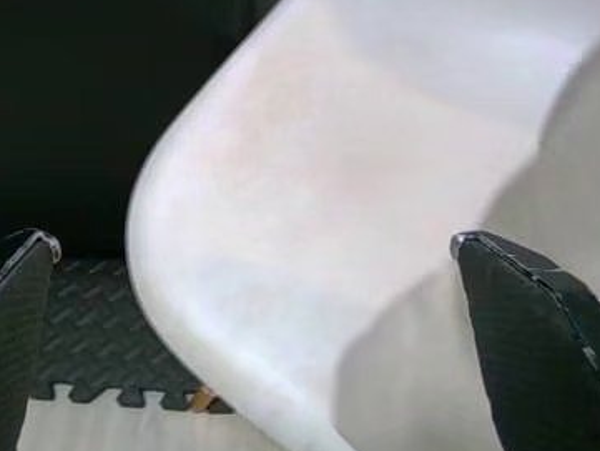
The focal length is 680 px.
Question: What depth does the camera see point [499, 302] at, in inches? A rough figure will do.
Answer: 4 inches, roughly.

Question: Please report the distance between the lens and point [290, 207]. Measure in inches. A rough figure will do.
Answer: Estimated at 18 inches.

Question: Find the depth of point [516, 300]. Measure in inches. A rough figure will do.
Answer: Looks like 4 inches.

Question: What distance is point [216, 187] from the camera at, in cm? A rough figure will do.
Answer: I'd estimate 46 centimetres.

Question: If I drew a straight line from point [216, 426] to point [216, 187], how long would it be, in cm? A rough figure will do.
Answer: Straight line: 44 centimetres.

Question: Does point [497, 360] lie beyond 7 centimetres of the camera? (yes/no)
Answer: yes

